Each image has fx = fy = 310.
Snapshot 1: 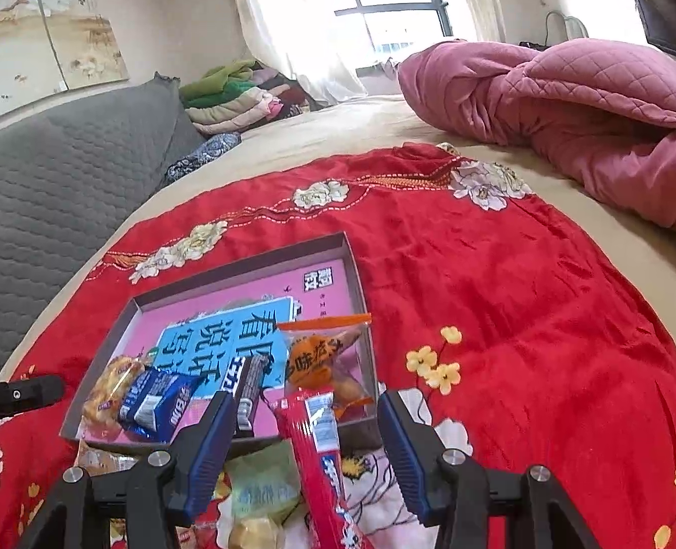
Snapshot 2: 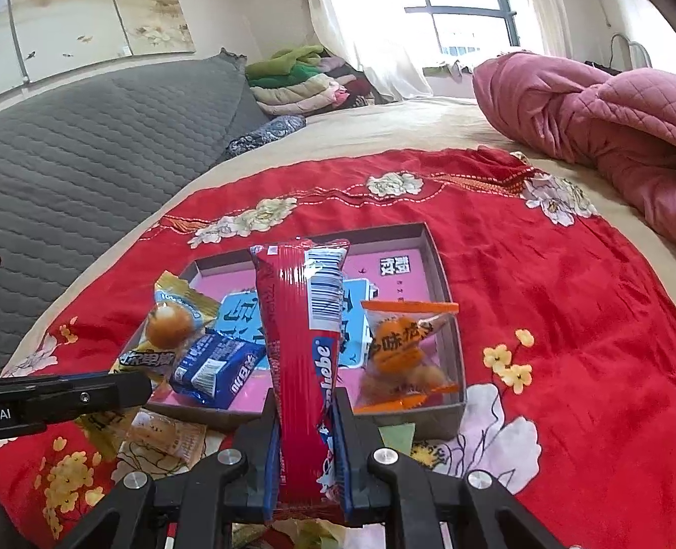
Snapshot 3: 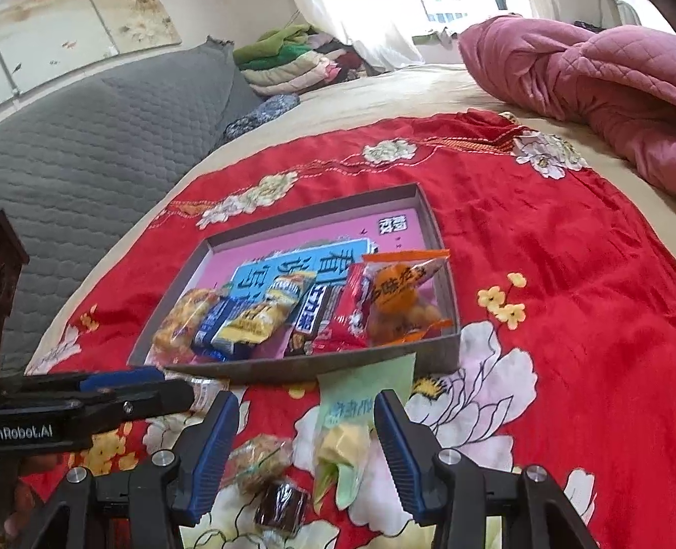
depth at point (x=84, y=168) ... 628 millimetres
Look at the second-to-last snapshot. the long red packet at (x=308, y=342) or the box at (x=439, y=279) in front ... The long red packet
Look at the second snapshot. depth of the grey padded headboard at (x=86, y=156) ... 623 millimetres
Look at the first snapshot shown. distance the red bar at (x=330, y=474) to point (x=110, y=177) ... 1215 millimetres
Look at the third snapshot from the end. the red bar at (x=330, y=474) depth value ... 127 millimetres
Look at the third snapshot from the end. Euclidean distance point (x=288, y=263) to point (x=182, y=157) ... 1411 millimetres
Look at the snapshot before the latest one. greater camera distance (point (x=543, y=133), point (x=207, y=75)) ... Point (x=207, y=75)
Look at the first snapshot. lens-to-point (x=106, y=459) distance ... 156 millimetres
